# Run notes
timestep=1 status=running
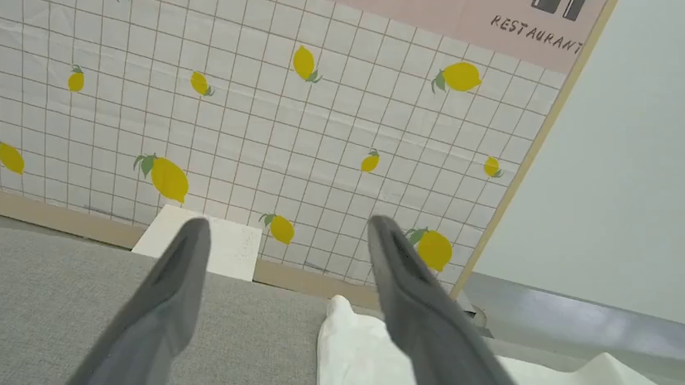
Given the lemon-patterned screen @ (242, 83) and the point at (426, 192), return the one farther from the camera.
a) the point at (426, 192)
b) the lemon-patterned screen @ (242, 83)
a
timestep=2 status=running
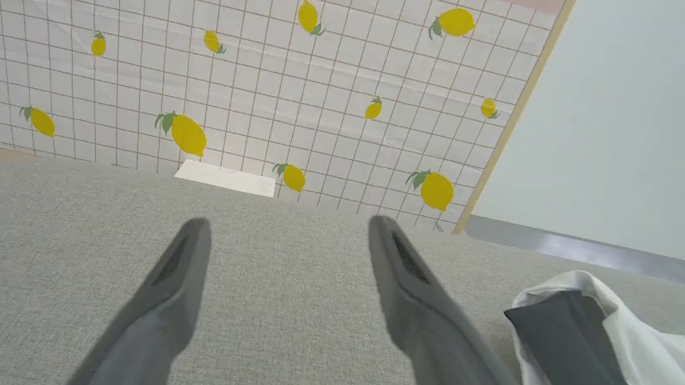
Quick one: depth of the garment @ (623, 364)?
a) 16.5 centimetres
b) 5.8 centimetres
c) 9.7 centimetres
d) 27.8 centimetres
d
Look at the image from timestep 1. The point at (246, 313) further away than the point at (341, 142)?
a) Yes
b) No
b
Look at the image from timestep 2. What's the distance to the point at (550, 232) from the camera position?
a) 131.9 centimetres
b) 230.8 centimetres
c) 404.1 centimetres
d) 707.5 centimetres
a
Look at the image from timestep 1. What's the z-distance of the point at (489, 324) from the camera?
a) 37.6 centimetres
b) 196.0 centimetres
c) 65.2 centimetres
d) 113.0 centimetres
d
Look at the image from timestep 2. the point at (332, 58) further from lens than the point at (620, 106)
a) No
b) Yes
a
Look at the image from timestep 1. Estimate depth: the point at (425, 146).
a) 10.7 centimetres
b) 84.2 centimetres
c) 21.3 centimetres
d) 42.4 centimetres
b
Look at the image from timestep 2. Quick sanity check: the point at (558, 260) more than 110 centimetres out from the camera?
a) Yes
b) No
b
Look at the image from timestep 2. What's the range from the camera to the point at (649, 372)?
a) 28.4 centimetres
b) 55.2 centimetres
a
